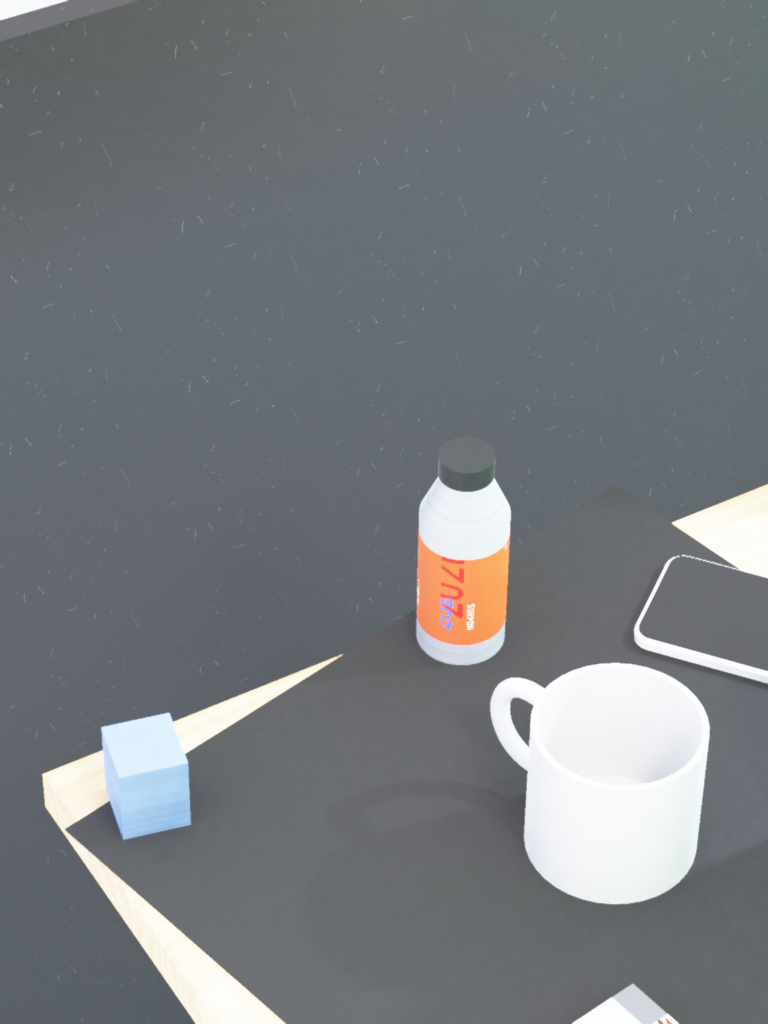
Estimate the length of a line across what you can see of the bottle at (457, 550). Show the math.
Real size ~ 4.9 cm
Opposite edges: (418, 549), (508, 552)
Apparent size = sqrt((508 - 418)**2 + (552 - 549)**2) = 90 px
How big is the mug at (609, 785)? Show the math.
Real size ~ 12.0 cm
Opposite edges: (591, 666), (628, 902)
Apparent size = sqrt((628 - 591)**2 + (902 - 666)**2) = 239 px
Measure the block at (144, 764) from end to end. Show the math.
Real size ~ 5.9 cm
Opposite edges: (135, 720), (158, 831)
Apparent size = sqrt((158 - 135)**2 + (831 - 720)**2) = 113 px
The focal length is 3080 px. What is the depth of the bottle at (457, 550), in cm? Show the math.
Depth = focal length * real size / apparent size = 3080 * 4.9 / 90 = 167.7 cm
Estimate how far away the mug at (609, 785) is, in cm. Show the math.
Depth = focal length * real size / apparent size = 3080 * 12.0 / 239 = 154.6 cm
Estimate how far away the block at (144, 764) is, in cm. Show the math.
Depth = focal length * real size / apparent size = 3080 * 5.9 / 113 = 160.8 cm
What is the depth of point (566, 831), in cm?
153.0
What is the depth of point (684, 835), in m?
1.542
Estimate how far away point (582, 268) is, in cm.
206.6
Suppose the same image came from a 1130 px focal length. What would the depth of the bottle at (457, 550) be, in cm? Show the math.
Depth = focal length * real size / apparent size = 1130 * 4.9 / 90 = 61.5 cm
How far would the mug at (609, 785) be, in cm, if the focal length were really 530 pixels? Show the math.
Depth = focal length * real size / apparent size = 530 * 12.0 / 239 = 26.6 cm
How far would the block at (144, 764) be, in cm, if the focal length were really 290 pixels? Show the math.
Depth = focal length * real size / apparent size = 290 * 5.9 / 113 = 15.1 cm
